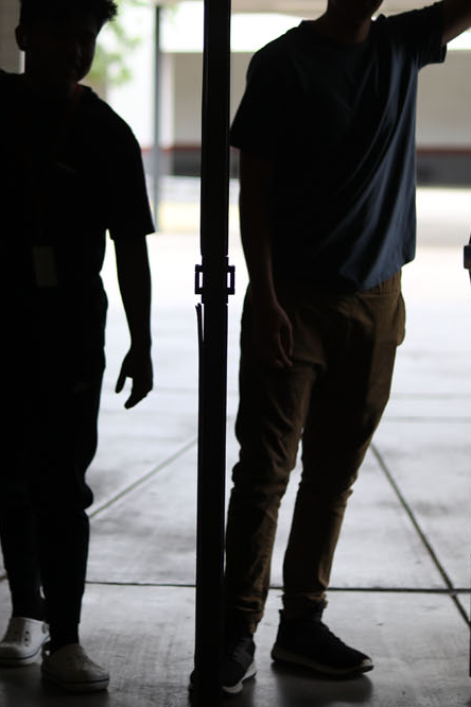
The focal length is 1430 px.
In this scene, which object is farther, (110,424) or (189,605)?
(110,424)

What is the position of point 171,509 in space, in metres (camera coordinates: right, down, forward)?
(-0.21, 0.51, 4.83)

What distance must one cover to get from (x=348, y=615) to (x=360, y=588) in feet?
0.77

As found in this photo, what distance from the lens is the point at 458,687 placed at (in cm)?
328

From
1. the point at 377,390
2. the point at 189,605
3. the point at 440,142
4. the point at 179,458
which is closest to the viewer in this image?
the point at 377,390

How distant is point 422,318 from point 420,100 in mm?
17228

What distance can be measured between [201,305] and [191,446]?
3.29 metres

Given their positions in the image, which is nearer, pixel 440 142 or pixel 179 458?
pixel 179 458

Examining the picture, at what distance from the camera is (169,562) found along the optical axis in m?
4.22

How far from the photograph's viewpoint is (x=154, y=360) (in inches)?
317

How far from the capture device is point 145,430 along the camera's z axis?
6.08 meters

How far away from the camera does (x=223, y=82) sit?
242 centimetres

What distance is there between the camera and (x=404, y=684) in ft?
10.8

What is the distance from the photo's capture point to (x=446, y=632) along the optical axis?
367 cm

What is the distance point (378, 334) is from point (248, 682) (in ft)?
2.68

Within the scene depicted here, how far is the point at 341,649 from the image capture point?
3.32m

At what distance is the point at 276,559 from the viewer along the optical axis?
4.27 metres

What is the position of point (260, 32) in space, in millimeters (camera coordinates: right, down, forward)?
(277, -3500, 15331)

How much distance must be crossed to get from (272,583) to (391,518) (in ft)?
2.67

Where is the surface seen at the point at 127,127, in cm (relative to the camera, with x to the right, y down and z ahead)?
(-23, -49, 305)

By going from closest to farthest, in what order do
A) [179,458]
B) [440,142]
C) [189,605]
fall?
[189,605]
[179,458]
[440,142]

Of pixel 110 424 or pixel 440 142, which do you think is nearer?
pixel 110 424

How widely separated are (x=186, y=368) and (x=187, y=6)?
36.7 feet
